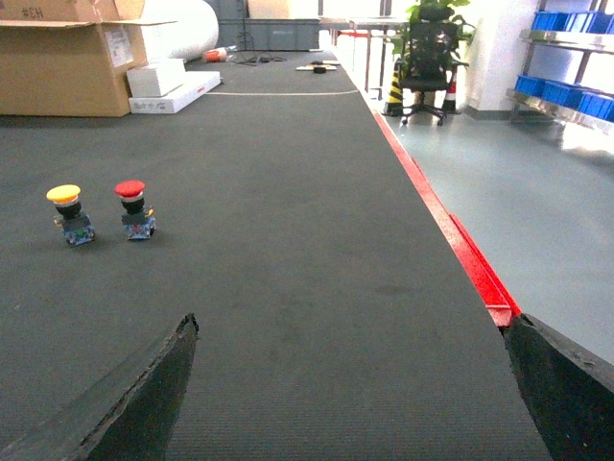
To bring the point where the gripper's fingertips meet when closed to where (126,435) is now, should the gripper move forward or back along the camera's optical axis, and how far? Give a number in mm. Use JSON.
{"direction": "back", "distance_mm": 32}

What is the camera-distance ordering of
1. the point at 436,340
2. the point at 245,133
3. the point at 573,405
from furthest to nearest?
1. the point at 245,133
2. the point at 436,340
3. the point at 573,405

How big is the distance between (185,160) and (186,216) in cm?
27.4

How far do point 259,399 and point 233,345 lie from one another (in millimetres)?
67

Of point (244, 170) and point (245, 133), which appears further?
point (245, 133)

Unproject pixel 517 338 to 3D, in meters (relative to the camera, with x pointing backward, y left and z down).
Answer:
(-0.095, -0.050, 0.025)

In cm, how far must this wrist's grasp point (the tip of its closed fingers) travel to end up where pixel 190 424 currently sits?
27.3

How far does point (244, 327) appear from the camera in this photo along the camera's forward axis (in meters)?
0.400

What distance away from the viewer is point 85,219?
1.720 ft

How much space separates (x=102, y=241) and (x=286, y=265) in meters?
0.268

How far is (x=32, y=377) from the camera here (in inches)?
13.66

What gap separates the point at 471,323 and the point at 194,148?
73.7 cm

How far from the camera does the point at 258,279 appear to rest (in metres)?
0.473

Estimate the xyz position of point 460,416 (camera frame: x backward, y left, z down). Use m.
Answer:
(-0.323, -0.123, 0.149)

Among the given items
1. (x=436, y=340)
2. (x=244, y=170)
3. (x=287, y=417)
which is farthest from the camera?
(x=244, y=170)

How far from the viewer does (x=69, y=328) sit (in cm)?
39.7

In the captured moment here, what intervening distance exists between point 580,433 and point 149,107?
1.302m

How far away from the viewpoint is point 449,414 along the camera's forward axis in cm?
32.4

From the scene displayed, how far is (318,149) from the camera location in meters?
0.910

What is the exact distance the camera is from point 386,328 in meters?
0.403

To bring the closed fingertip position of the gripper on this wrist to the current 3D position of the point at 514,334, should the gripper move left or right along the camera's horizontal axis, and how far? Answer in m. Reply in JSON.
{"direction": "right", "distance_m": 0.041}

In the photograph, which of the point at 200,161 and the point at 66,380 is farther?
the point at 200,161

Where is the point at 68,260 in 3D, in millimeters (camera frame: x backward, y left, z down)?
(-501, 320, 29)

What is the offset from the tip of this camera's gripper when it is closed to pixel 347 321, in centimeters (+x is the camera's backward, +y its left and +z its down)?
(-30.9, -2.7, 6.5)

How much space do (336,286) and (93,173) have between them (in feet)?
1.940

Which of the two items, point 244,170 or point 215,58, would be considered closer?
point 244,170

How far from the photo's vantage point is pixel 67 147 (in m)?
0.913
